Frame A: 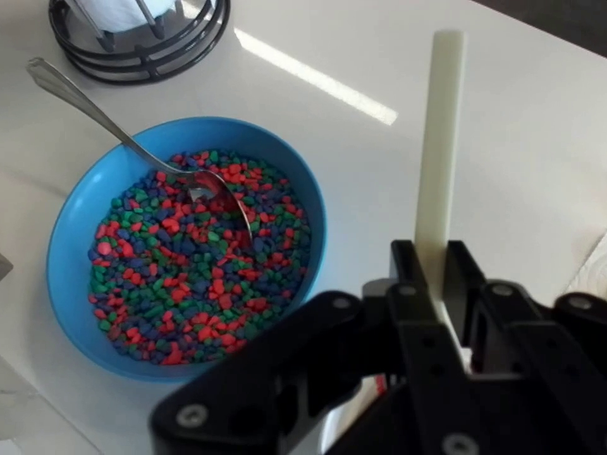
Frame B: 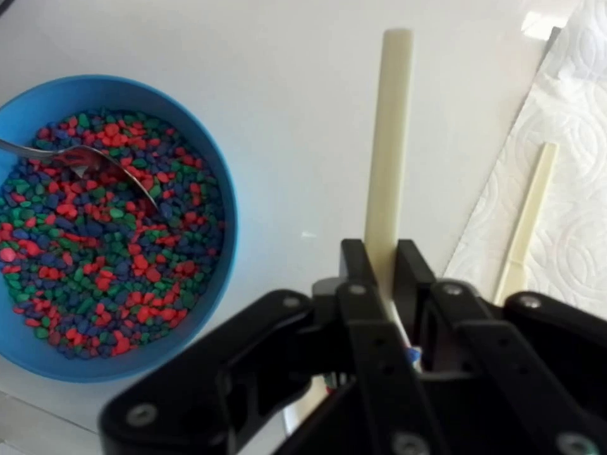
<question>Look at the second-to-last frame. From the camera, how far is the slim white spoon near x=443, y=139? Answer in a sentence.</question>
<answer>The slim white spoon near x=443, y=139 is at a depth of 14.7cm.</answer>
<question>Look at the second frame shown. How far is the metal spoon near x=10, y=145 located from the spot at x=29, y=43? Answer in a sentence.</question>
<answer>The Euclidean distance from the metal spoon near x=10, y=145 to the spot at x=29, y=43 measures 12.0cm.</answer>
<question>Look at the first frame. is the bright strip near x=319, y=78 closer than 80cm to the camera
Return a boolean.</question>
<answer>True</answer>
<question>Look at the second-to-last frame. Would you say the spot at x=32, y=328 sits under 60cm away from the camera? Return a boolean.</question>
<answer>True</answer>
